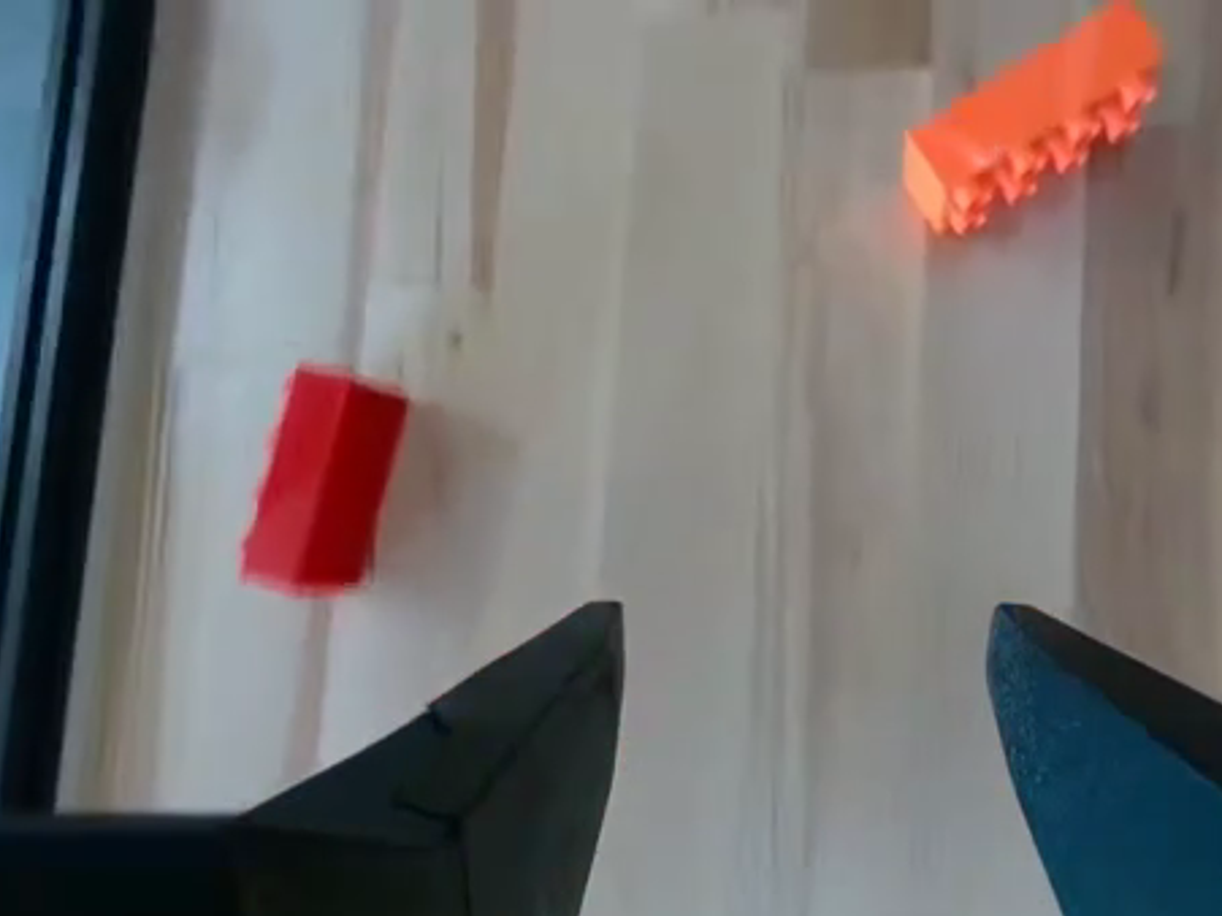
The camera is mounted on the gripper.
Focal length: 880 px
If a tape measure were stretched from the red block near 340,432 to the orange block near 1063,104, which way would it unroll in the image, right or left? right
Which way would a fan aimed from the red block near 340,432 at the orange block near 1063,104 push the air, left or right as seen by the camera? right
